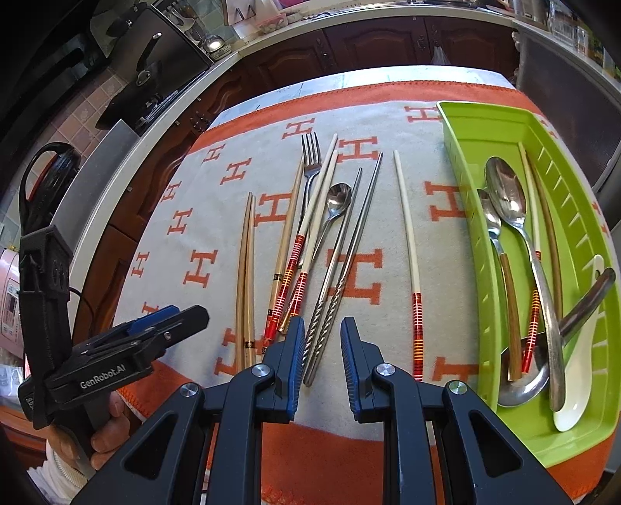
What distance separates the small spoon at (334, 210) from the camera, in inches? A rough figure will do. Digits only.
8
What distance separates the lone white chopstick at (408, 233) from the camera, in inches? A rough figure will do. Digits only.
7
What distance separates the green tray at (462, 163) from the camera, in inches? A rough figure will do. Digits only.
5
What distance separates the fork at (311, 163) from the camera, in inches? A rough figure will do. Digits only.
10
What distance separates the metal chopsticks at (339, 285) from the camera, in inches? A rough figure will do. Digits only.
7
What distance separates the spot at pixel (245, 150) from the camera, in inches? A rough figure will do. Digits only.
13
Which is closer to the camera if you compare the spot at pixel (384, 273) and the spot at pixel (278, 67)?
spot at pixel (384, 273)
Estimate the camera's range to the spot at pixel (370, 207). [inches] A rough figure will do. Digits only.
8
